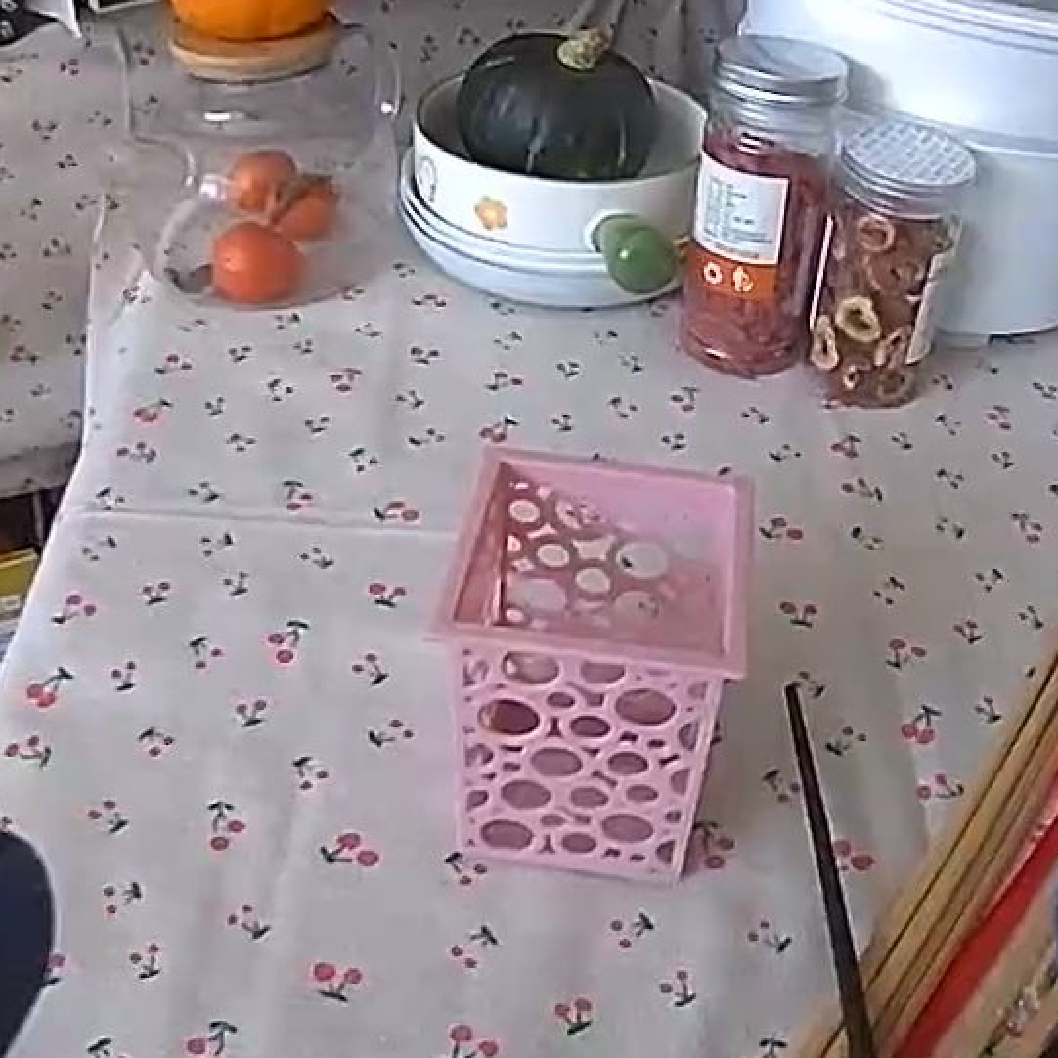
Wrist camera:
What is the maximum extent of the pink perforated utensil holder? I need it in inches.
Maybe 4.6 in.
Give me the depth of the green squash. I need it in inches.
Looks like 21.6 in.
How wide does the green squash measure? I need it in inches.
Somewhere near 3.9 in.
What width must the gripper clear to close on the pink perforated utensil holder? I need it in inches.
About 2.7 in, judging by the image.
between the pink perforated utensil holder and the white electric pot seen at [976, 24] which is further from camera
It's the white electric pot.
